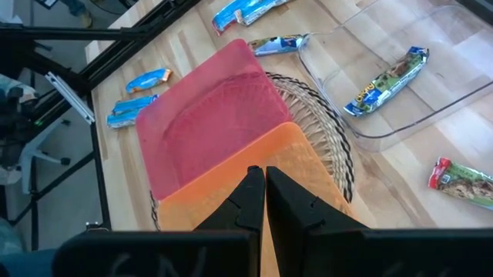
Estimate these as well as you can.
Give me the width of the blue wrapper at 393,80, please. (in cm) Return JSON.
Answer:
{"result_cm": 3.4}
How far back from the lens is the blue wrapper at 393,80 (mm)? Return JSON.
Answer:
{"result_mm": 345}
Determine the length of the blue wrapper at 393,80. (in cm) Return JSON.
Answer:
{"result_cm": 13.3}
